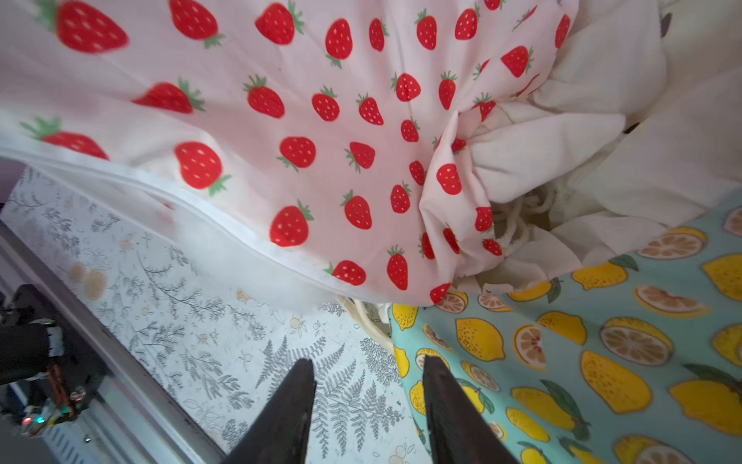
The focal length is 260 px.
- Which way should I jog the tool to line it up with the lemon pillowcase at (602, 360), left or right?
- Right.
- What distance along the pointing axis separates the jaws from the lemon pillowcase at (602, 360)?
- 1.0 centimetres.
